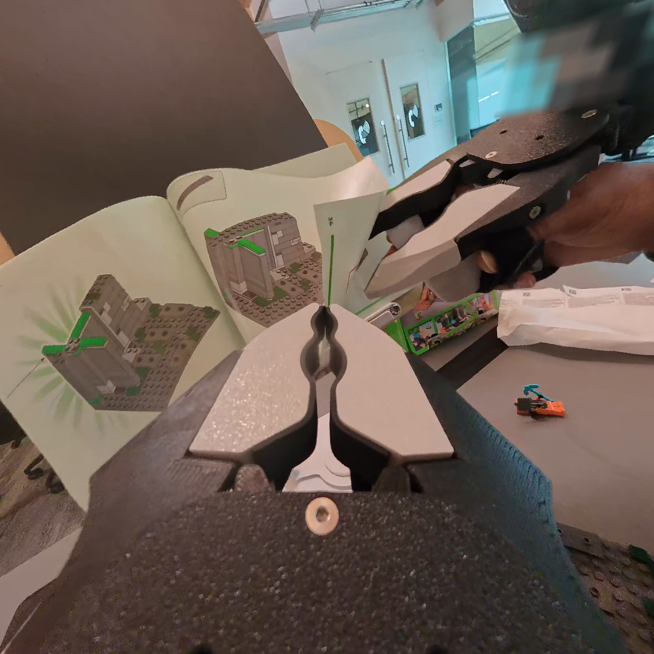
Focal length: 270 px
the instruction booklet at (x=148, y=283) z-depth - 206 millimeters
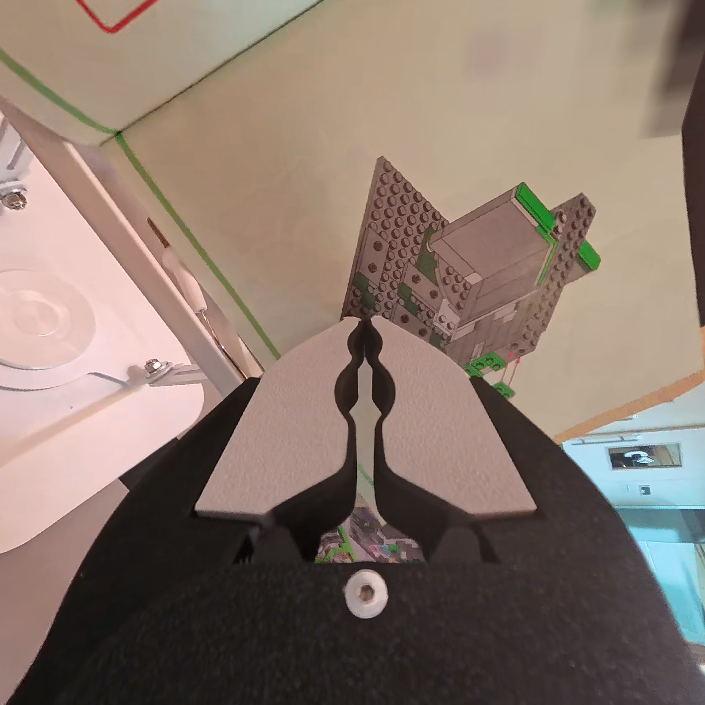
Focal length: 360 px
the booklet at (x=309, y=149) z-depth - 113 millimeters
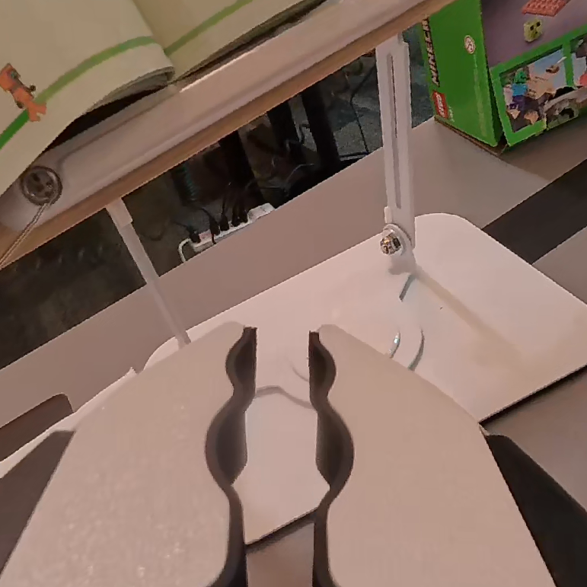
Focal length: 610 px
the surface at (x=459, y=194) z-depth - 432 millimeters
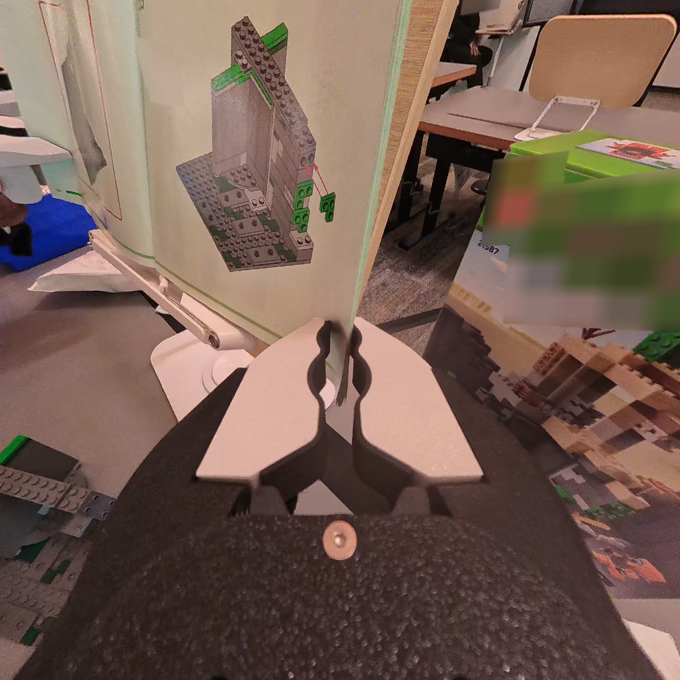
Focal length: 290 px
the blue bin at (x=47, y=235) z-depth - 513 millimeters
